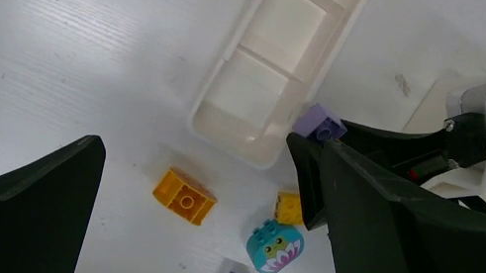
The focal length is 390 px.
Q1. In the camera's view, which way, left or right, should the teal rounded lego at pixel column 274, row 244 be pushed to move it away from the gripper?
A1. right

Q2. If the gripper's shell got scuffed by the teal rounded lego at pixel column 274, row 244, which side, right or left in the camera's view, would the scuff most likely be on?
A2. right

